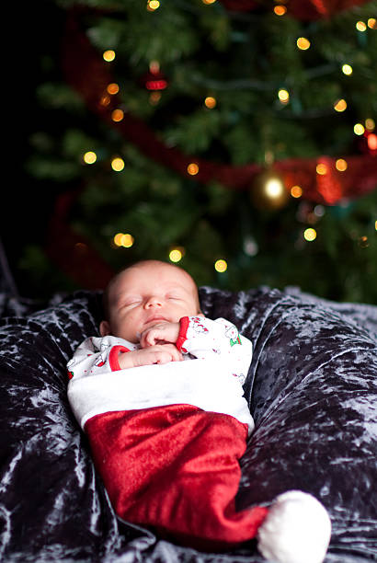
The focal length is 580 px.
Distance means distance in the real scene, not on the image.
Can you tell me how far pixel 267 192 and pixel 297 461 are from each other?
146 centimetres

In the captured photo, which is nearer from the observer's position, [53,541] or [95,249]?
[53,541]

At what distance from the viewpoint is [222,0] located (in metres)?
2.38

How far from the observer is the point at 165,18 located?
2.40 m

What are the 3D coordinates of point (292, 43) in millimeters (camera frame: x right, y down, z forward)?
(429, -978, 2389)

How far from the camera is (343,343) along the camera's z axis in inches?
60.0

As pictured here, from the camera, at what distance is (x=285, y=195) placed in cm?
249

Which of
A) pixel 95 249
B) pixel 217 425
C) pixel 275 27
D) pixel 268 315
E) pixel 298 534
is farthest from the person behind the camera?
pixel 95 249

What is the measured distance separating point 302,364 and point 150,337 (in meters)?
0.40

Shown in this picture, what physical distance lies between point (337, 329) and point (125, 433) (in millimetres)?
686

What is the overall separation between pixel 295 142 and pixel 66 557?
2.09m

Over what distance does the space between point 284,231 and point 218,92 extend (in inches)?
31.9

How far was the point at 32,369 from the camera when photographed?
1489mm

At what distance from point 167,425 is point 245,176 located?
152cm

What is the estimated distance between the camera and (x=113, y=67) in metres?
2.76

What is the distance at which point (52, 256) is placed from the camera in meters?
2.85

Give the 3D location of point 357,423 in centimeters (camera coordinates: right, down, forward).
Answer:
(37, 31, 126)

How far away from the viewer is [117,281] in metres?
1.63

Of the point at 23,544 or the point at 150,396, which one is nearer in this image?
the point at 23,544

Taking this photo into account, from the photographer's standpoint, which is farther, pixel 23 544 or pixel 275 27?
pixel 275 27

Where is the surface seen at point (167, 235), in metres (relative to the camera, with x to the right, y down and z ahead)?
(-0.10, -0.21, 2.67)

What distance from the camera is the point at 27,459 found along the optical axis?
1.24 metres

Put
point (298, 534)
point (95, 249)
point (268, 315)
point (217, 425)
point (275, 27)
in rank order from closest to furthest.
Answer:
point (298, 534) → point (217, 425) → point (268, 315) → point (275, 27) → point (95, 249)
